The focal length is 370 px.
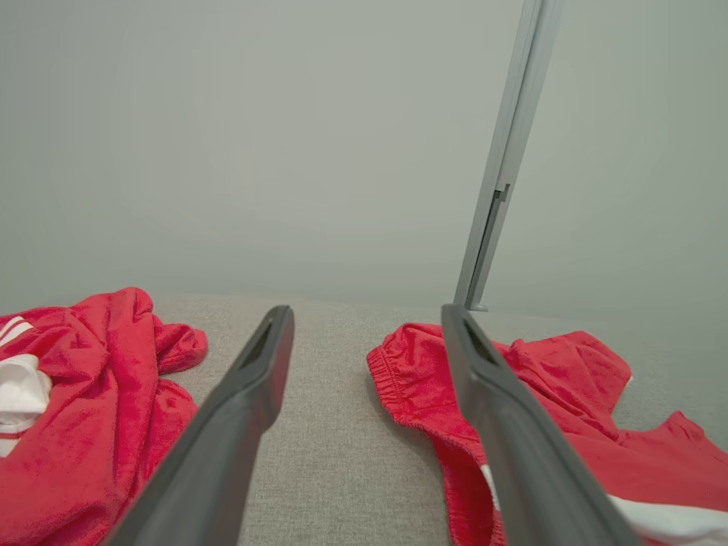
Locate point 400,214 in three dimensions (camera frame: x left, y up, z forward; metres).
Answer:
(-0.068, 0.111, 0.710)

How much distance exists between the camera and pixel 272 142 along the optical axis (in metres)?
0.641

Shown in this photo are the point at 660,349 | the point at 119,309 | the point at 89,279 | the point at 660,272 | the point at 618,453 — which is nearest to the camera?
the point at 618,453

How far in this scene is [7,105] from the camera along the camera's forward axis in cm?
57.5

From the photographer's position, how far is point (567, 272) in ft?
2.611

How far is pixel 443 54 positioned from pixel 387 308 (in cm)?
44.5

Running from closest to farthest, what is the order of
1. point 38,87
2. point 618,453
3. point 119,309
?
point 618,453 < point 119,309 < point 38,87

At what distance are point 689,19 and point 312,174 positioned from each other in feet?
2.373

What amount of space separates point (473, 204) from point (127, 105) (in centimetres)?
61.2

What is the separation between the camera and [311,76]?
2.003 feet

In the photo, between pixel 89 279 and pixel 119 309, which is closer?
pixel 119 309

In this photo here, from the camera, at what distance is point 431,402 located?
276mm

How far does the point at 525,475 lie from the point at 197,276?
740 mm

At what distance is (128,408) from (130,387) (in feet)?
0.059

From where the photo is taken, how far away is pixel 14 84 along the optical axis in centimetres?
56.6

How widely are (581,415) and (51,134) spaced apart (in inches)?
31.83

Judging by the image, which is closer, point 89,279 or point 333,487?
point 333,487

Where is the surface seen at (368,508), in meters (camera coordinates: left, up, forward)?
(-0.003, -0.139, 0.211)

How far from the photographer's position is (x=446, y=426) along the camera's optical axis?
0.258 m

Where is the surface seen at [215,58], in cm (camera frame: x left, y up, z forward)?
(22.9, 33.2, 58.6)

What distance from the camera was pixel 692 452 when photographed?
0.838 feet

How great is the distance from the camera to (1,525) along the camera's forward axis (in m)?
0.145

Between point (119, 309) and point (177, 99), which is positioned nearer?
point (119, 309)
